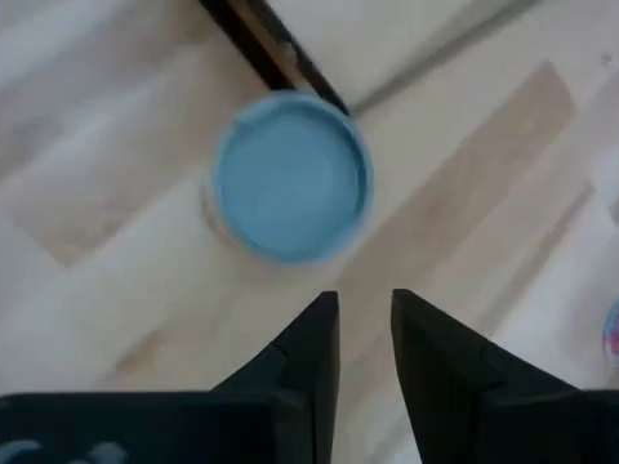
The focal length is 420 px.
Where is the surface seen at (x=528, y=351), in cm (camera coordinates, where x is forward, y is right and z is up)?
(27.2, 14.7, -8.0)

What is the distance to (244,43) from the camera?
210 mm

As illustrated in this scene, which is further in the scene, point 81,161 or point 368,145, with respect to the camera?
point 368,145

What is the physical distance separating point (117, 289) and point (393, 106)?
0.174 metres

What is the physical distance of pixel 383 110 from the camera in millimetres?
237

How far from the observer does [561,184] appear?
11.16 inches

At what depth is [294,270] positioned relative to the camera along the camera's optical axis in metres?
0.218

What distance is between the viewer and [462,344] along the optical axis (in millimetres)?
72

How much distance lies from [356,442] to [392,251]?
0.108 m

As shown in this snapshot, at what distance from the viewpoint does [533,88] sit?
10.84 inches

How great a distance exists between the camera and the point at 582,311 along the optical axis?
28.9 cm

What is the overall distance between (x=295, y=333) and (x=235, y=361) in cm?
14.1

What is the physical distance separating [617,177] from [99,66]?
34.6 cm

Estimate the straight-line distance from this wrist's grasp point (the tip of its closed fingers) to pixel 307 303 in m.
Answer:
0.114

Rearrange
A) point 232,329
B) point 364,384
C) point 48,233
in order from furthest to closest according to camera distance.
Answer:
1. point 364,384
2. point 232,329
3. point 48,233

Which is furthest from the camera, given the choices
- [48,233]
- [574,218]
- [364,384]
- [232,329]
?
[574,218]

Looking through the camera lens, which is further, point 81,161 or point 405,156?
point 405,156

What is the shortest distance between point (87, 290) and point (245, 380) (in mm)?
155

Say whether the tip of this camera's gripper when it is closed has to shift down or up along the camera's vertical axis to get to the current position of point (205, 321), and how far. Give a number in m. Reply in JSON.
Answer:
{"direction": "down", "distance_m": 0.023}

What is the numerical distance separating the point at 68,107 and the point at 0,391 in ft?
0.405

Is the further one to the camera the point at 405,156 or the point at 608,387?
the point at 608,387

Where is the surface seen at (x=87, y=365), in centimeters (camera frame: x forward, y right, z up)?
(18.7, -9.8, -5.9)

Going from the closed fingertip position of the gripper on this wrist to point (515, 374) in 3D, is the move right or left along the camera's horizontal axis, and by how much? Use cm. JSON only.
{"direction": "right", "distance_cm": 1.6}

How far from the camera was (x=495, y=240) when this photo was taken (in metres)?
0.263

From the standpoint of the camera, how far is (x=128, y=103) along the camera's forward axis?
0.194 m

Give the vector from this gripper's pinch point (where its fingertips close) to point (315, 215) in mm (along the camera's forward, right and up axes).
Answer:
(57, -12, 27)

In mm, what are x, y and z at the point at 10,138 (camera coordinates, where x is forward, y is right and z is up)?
(180, -125, 39)
